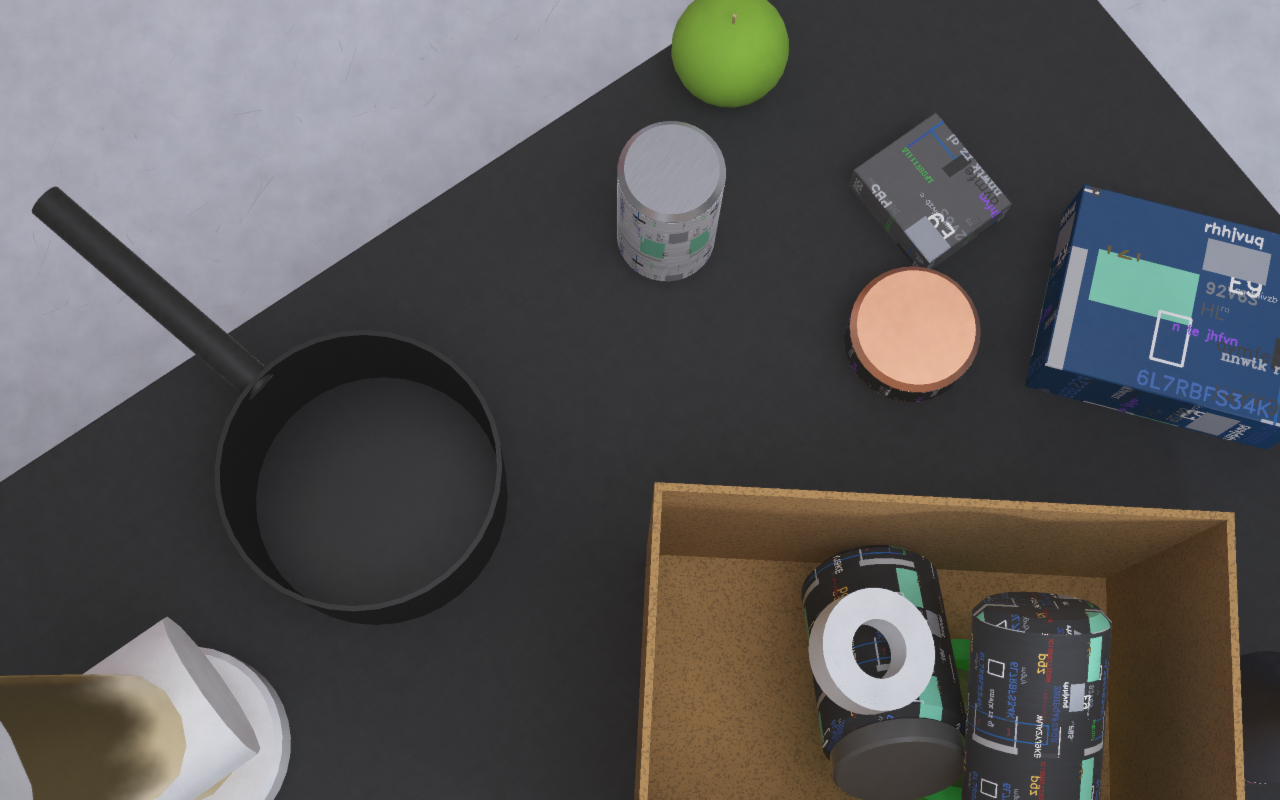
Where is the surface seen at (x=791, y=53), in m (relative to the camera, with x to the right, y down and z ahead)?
(0.106, -0.241, 1.157)

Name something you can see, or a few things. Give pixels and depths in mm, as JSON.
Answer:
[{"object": "can", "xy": [912, 334], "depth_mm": 1072}, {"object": "pot", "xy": [334, 452], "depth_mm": 1079}]

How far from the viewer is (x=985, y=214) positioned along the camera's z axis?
3.607ft

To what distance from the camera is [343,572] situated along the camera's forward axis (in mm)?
1060

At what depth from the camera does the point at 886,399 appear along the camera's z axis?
43.22 inches

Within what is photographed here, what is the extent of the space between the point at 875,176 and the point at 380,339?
1.138ft

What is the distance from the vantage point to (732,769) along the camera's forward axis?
1.035 m

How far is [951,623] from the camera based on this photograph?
1059 millimetres

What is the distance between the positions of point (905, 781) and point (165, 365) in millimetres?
1045

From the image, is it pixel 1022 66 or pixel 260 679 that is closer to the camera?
pixel 260 679

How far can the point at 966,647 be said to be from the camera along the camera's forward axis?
3.307ft

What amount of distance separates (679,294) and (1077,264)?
259 mm

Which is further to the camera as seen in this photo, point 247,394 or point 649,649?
point 247,394

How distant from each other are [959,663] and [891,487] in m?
0.124

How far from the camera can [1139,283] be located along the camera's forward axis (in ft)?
3.486

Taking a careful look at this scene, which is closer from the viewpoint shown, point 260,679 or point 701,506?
point 701,506

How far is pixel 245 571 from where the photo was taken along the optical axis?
1.064 metres

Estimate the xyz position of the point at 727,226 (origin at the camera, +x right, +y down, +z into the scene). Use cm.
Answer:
(5.9, -11.8, 112.5)
